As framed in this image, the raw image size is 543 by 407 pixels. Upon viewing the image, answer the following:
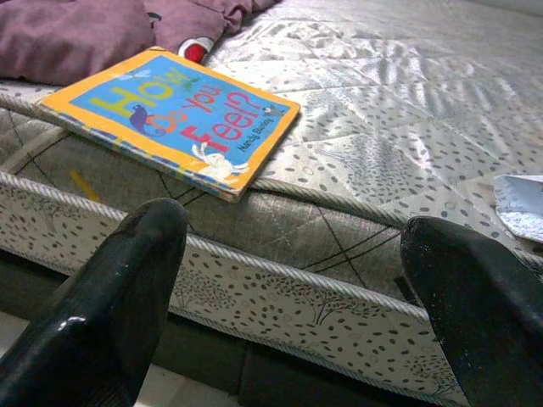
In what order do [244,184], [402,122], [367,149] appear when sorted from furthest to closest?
[402,122] > [367,149] > [244,184]

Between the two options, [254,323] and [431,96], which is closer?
[254,323]

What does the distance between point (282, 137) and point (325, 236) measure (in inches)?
4.63

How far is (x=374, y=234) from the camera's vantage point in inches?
10.71

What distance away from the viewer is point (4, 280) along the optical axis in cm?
47.6

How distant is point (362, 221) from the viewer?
274 millimetres

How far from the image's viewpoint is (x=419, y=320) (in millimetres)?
286

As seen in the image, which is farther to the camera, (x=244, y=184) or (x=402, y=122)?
(x=402, y=122)

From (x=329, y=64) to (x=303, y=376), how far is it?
0.431 metres

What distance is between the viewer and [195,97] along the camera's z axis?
0.345m

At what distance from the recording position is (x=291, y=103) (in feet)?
1.249

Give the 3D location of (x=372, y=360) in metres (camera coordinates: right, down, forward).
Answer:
(0.099, 0.158, 0.344)

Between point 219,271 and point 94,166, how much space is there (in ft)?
0.476

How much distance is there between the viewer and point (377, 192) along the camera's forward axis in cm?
29.7

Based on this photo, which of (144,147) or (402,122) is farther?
(402,122)

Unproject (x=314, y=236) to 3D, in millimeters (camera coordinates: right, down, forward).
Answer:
(32, 26, 278)

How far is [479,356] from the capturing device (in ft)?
0.221

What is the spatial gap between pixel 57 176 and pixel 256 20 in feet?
1.548

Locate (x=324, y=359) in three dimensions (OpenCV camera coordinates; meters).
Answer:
(0.055, 0.170, 0.373)

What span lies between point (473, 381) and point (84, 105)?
1.073 feet

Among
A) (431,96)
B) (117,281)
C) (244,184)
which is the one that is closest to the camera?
(117,281)

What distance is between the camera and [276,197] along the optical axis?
0.925 ft

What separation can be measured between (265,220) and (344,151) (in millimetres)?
116
